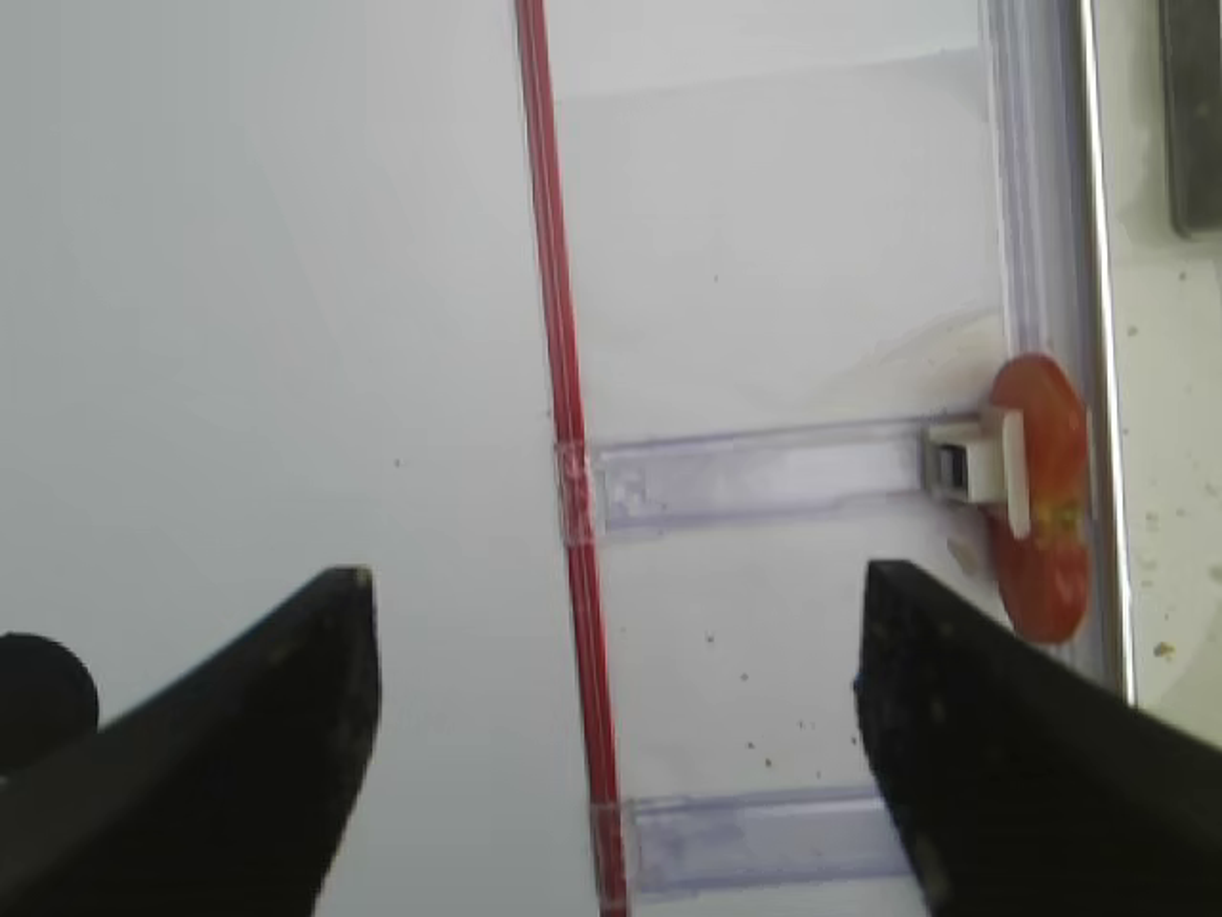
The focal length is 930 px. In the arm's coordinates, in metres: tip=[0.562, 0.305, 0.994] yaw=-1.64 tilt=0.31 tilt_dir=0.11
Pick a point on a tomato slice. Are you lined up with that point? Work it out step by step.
Tomato slice: at (1041, 568)
Going straight down, the gripper lands at: (645, 449)
Error right in the picture ≈ 0.122 m
Error up in the picture ≈ -0.031 m
Picture right, in the arm's axes = (cos(yaw), sin(yaw)) = (cos(-1.64), sin(-1.64)) = (-0.069, -0.998)
Picture up, in the arm's axes = (-sin(yaw), cos(yaw)) = (0.998, -0.069)
Move = error right × picture right + error up × picture up = 0.122 × (-0.069, -0.998) + (-0.031) × (0.998, -0.069) = (-0.039, -0.120) m
New position = tip + move = (0.562, 0.305) + (-0.039, -0.120) = (0.523, 0.185) m
Distance to move = √((-0.039)² + (-0.120)²) = 0.126 m
Lined up (within 0.02 m)? 0.126 ≥ 0.02, so no
